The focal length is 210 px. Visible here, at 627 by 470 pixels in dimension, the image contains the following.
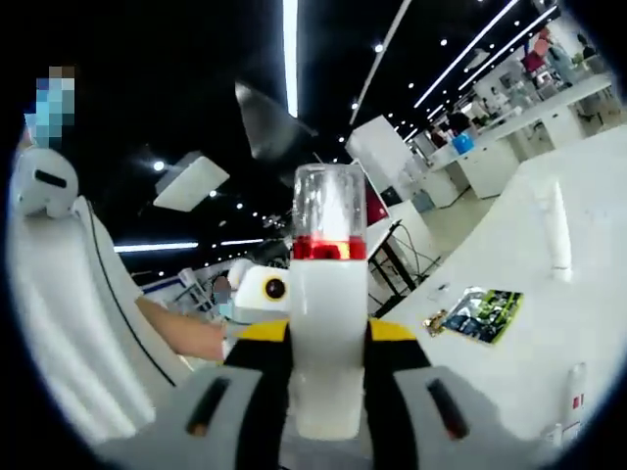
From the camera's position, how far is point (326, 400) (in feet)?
0.263

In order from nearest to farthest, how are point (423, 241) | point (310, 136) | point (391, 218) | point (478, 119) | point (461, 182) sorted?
point (310, 136), point (391, 218), point (423, 241), point (461, 182), point (478, 119)

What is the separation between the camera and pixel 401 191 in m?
4.209

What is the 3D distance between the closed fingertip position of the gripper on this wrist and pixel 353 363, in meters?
0.043

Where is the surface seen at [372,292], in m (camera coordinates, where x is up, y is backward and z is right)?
(-0.590, -1.833, 0.432)

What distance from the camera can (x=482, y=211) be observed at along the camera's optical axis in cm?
212.8

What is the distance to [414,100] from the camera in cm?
453.5

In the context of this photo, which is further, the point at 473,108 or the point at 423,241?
the point at 473,108

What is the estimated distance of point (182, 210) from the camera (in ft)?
8.642

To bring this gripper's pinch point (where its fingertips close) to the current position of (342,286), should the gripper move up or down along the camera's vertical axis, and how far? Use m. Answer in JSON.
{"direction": "up", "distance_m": 0.029}

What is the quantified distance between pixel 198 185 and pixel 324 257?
118.31 inches

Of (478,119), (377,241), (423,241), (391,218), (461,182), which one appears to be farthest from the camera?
(478,119)

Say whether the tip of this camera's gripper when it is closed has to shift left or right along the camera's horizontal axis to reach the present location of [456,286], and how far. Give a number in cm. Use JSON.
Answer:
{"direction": "right", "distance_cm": 30.6}

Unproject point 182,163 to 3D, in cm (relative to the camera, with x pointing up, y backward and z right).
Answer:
(82.3, -199.4, -178.5)

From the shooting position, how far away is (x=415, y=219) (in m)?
2.002

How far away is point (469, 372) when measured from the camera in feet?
0.641

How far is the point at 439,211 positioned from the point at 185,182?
13.588 feet

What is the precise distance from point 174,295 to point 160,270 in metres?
0.822

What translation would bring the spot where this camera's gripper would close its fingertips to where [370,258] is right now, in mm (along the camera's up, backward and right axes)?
(-22, -415, 108)

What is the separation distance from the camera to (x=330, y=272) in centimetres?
9.3

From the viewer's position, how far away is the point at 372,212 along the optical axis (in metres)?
0.694

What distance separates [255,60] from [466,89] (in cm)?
548.6

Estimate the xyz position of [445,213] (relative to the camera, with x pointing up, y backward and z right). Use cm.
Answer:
(26.6, -312.6, 204.5)

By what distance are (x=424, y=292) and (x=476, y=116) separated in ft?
17.822

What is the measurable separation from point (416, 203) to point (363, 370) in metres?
4.464

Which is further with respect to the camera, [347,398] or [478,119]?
[478,119]

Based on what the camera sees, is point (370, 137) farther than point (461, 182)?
Yes
